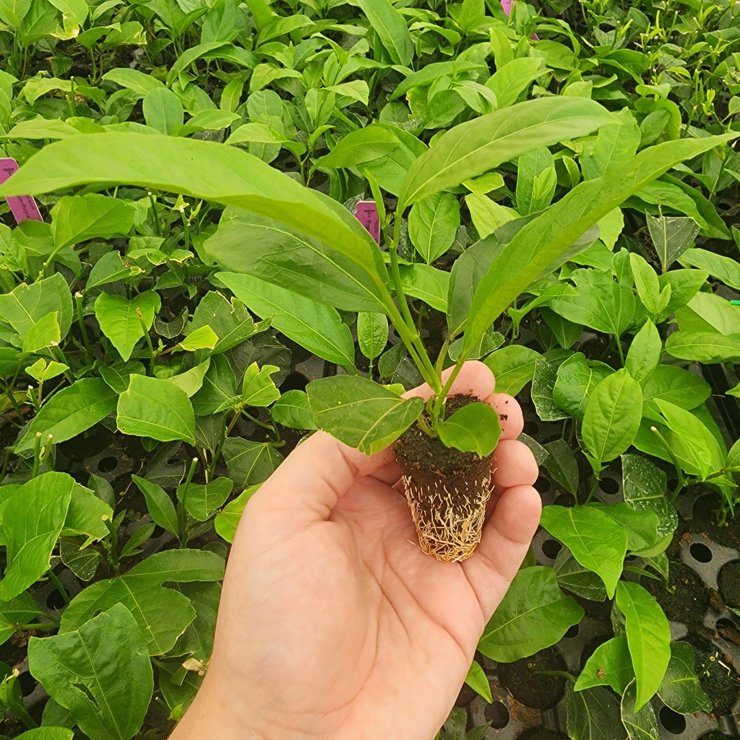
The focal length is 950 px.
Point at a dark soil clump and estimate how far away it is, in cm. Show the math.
Location: (445, 490)
Endpoints: (447, 398), (457, 561)
Size in pixels = sqrt((457 - 447)^2 + (561 - 398)^2) = 163 px
Real size ≈ 6.3 cm
Depth = focal length * real size / size in pixels = 950 * 6.3 / 163 = 36.7 cm
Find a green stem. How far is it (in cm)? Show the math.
Location: (84, 327)
Endpoints: (76, 292), (91, 364)
Size in pixels = sqrt((91 - 76)^2 + (364 - 292)^2) = 74 px
Real size ≈ 3.7 cm
Depth = focal length * real size / size in pixels = 950 * 3.7 / 74 = 47.5 cm
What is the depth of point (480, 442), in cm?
31.9
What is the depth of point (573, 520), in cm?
41.8
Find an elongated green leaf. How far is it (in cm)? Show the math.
Location: (569, 227)
Endpoints: (467, 322), (733, 134)
Size in pixels = sqrt((733 - 467)^2 + (322 - 134)^2) = 326 px
Real size ≈ 10.3 cm
Depth = focal length * real size / size in pixels = 950 * 10.3 / 326 = 30.0 cm
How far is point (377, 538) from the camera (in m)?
0.41
